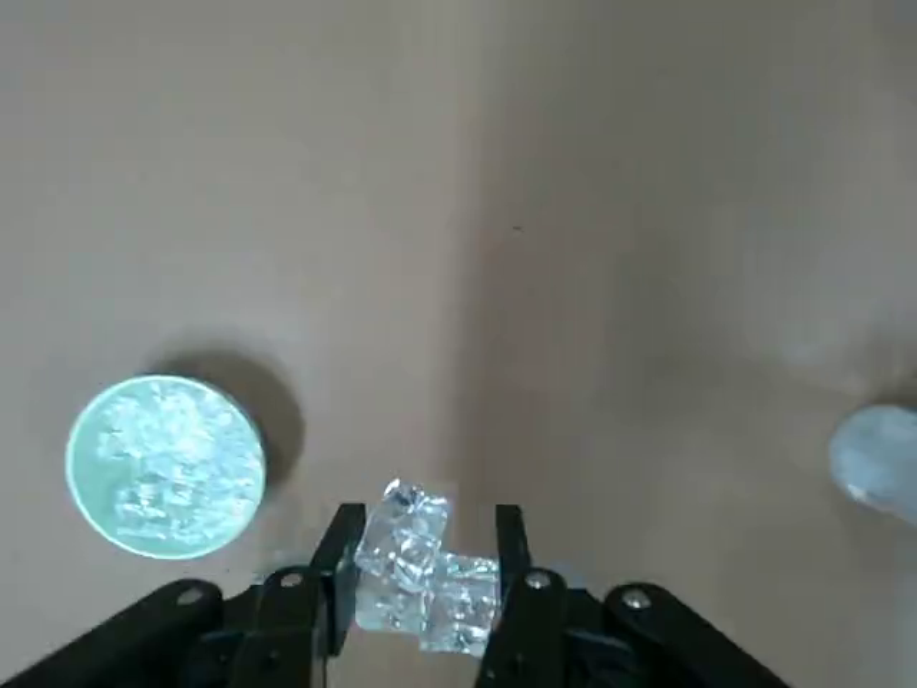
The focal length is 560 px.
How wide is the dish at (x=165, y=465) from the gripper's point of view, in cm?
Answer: about 13.9 centimeters
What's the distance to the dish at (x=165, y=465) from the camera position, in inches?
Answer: about 16.0 inches
